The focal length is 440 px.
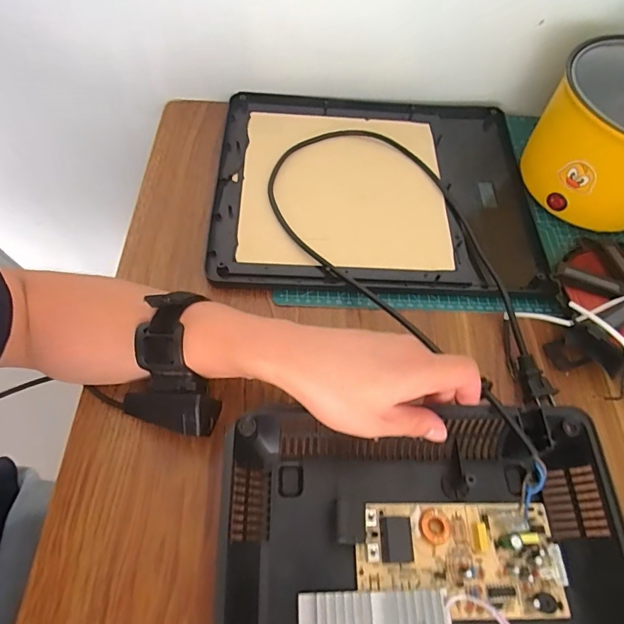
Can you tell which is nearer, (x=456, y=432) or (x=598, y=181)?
(x=456, y=432)

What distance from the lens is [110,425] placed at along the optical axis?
1.159ft

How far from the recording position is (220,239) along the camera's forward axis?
445mm

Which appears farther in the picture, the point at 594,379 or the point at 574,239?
the point at 574,239

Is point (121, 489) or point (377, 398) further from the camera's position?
point (121, 489)

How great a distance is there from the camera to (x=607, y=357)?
0.402 meters

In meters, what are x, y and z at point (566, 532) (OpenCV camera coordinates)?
(0.190, 0.164, 0.324)

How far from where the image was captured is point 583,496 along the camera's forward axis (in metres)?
0.323

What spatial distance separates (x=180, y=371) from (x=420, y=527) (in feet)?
0.679

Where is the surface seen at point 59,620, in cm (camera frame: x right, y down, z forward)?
(-16.9, 20.7, 29.1)

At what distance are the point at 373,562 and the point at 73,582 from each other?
8.22 inches

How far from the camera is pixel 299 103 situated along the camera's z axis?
0.550m

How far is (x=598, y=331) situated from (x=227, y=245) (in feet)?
1.169

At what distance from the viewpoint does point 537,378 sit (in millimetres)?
385

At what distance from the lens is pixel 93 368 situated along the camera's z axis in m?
0.330

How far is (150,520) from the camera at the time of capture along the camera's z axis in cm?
32.5

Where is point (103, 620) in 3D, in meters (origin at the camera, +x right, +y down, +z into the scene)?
(-0.141, 0.208, 0.293)

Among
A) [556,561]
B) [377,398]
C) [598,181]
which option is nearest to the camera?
[377,398]

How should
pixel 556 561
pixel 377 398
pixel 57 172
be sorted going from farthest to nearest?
pixel 57 172
pixel 556 561
pixel 377 398

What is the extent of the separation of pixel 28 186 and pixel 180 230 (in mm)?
469

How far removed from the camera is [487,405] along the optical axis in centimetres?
33.0

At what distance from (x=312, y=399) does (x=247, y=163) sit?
31.6cm

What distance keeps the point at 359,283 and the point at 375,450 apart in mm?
161
